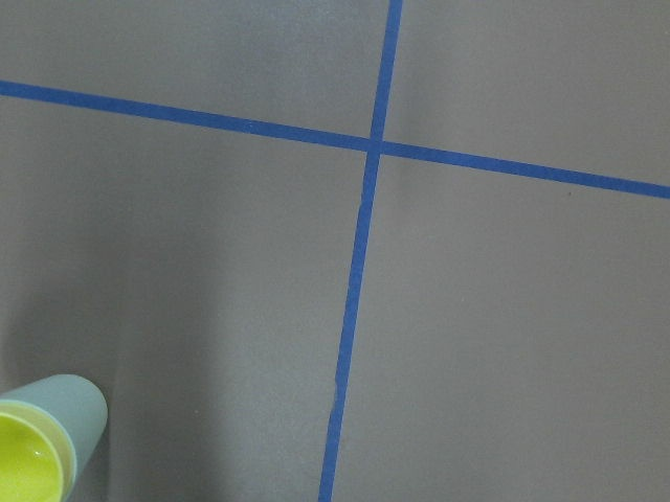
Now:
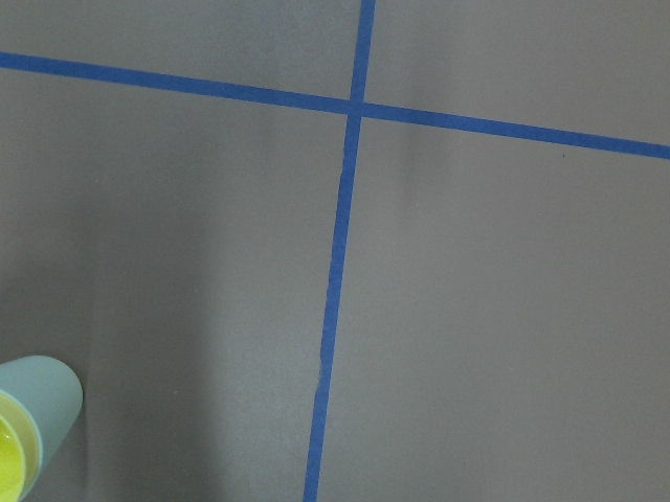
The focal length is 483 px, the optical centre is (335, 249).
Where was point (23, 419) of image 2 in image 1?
[60, 435]
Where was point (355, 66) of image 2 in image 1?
[375, 107]
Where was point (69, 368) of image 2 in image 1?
[94, 385]
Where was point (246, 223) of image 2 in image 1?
[269, 251]
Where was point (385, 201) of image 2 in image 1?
[400, 233]
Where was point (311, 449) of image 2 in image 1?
[324, 470]
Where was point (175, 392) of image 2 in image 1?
[195, 412]
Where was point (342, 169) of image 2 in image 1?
[361, 203]
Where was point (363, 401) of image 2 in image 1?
[375, 424]
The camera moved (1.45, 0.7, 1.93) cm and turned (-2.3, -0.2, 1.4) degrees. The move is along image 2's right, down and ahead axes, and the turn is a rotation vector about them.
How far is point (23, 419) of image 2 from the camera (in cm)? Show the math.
Match in image 1: (60, 435)
Lens distortion: small
Corrected for the turn = (60, 435) rotated by (2.3, 0.2, -1.4) degrees = (71, 419)
Disparity in x = 71 − 23 = 48 px
Pixels from centre = 71 − 335 = -264 px
Depth = (focal length × move right − pixels from centre × move ahead) / disparity = (483 × 1.45 − (-264) × 1.93) / 48 = (700.35 − (-509.52)) / 48 = 1209.87 / 48 = 25.2 cm
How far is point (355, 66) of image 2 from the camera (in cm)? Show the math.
Match in image 1: (375, 107)
Lens distortion: small
Corrected for the turn = (375, 107) rotated by (2.3, 0.2, -1.4) degrees = (373, 85)
Disparity in y = 85 − 66 = 19 px
Pixels from centre = 85 − 249 = -164 px
Depth = (focal length × move down − pixels from centre × move ahead) / disparity = (483 × 0.7 − (-164) × 1.93) / 19 = (338.1 − (-316.52)) / 19 = 654.62 / 19 = 34.5 cm
